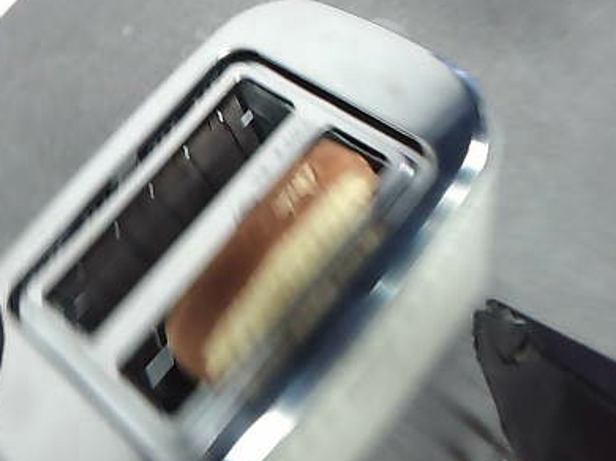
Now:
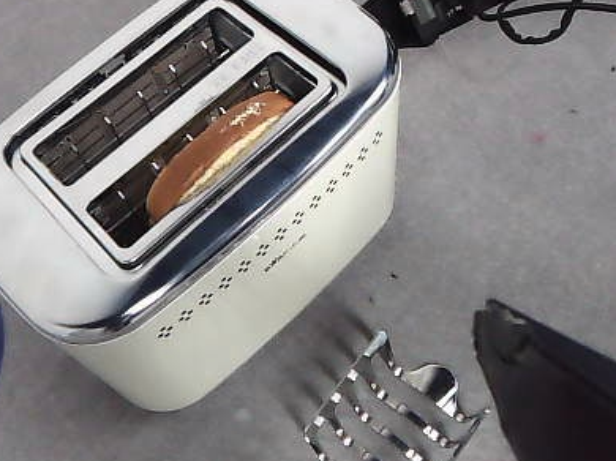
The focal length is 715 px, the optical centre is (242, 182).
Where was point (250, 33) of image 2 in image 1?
[290, 105]
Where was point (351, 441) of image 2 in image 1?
out of view
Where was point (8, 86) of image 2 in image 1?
[17, 170]
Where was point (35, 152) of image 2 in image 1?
[45, 295]
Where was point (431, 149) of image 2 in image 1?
[520, 182]
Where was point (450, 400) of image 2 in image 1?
out of view
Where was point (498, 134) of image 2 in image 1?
[599, 153]
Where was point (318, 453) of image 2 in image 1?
out of view
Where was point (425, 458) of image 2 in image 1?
out of view
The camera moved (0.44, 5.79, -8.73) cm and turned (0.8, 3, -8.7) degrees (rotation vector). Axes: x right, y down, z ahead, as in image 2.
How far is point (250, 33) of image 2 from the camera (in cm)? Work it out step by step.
Match in image 1: (290, 105)
Lens distortion: small
Without the rotation = (290, 105) rotated by (-0.8, -3, 8.7) degrees = (263, 121)
Parallax in y = 121 - 33 = 88 px
Pixels from centre = 121 - 182 = -61 px
Depth = (focal length · move down - pixels from centre · move ahead) / parallax = (715 · 5.79 - (-61) · (-8.73)) / 88 = (4139.85 - 532.53) / 88 = 3607.32 / 88 = 41.0 cm
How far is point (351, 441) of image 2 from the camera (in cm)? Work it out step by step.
Match in image 1: out of view, so can't triangulate
Estimated depth ≈ 46.4 cm
